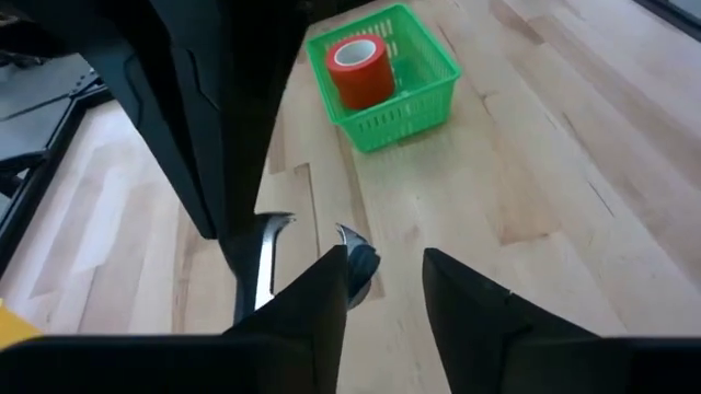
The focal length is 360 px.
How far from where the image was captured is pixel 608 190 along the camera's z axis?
287 mm

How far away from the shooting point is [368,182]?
0.36 metres

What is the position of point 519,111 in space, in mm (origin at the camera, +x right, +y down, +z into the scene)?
(171, -92, 363)

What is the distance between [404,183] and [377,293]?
0.379 feet

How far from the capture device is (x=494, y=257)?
277 millimetres

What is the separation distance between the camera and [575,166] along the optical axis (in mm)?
309

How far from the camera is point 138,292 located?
1.175 ft

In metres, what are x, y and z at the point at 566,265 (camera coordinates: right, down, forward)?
(0.157, 0.048, 0.259)

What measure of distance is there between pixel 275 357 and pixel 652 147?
371 mm

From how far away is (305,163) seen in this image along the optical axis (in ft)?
1.29

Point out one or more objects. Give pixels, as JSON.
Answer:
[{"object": "green basket", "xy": [422, 93]}]

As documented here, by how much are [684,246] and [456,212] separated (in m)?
0.16

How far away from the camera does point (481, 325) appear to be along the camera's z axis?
0.221 feet

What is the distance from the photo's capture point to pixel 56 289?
39.2 cm

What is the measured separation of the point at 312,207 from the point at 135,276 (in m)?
0.21

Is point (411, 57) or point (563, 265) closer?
point (563, 265)

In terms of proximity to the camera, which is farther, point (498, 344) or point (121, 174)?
point (121, 174)

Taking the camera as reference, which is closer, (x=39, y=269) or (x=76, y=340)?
(x=76, y=340)
